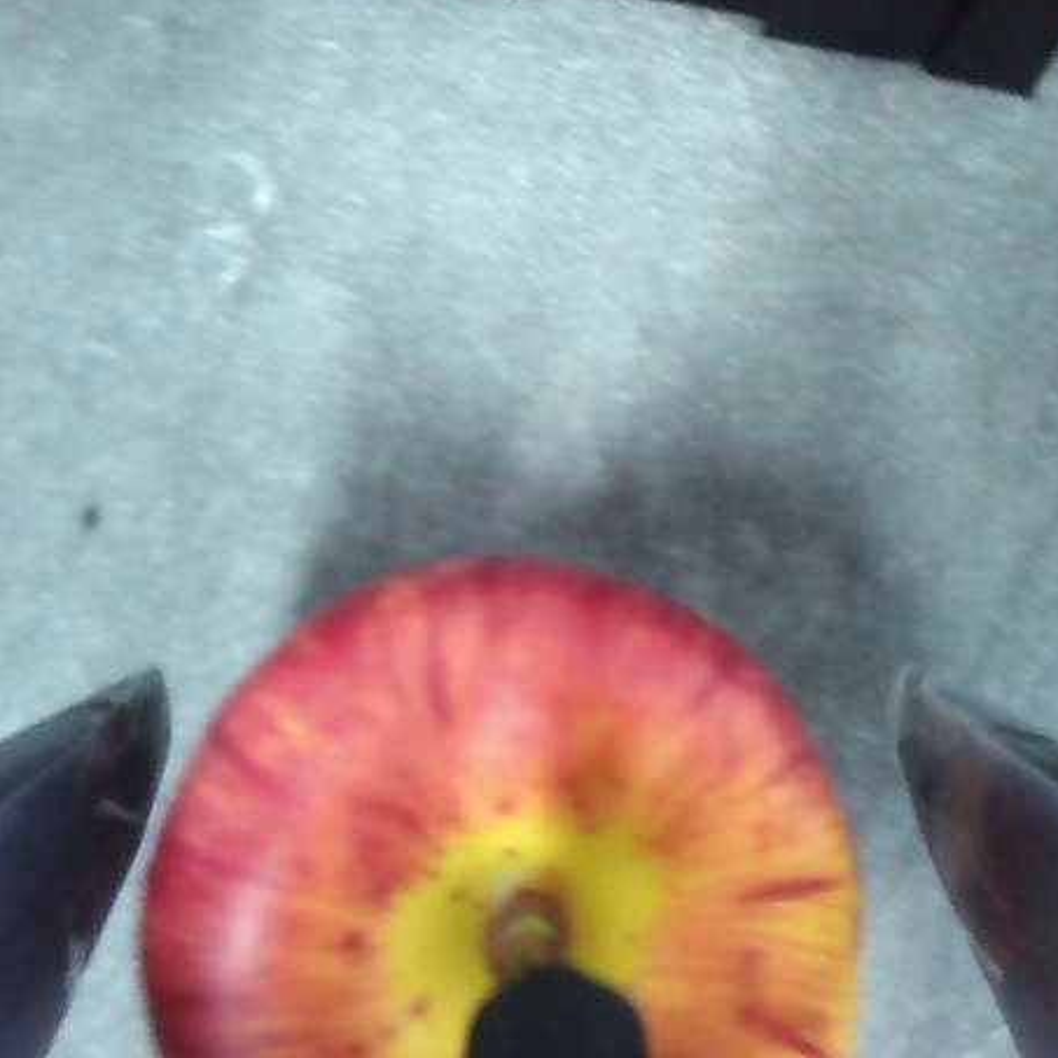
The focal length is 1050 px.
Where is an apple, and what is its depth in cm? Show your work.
Pixel: (507, 767)
Edge pixels: (173, 808), (839, 808)
Size in the image = 839 - 173 = 666 px
True size ~ 5.9 cm
Distance from the camera = focal length * true size / size in the image = 1050 * 5.9 / 666 = 9.3 cm
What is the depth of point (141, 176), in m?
0.171
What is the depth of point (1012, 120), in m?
0.159
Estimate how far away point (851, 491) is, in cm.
15.3
